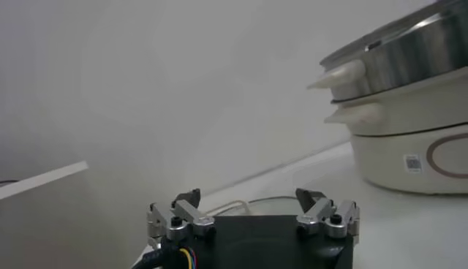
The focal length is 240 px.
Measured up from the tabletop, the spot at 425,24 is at 20.6 centimetres.
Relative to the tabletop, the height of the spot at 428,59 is 17.1 centimetres.
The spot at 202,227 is 13.8 centimetres above the tabletop.
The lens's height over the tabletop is 18.9 centimetres.
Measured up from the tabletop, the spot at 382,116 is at 12.1 centimetres.
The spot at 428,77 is 15.3 centimetres above the tabletop.
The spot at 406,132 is 9.4 centimetres above the tabletop.
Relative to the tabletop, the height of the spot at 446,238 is 0.0 centimetres.
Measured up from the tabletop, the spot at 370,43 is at 21.2 centimetres.
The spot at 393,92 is 14.8 centimetres above the tabletop.
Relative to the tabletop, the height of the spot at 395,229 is 0.0 centimetres.
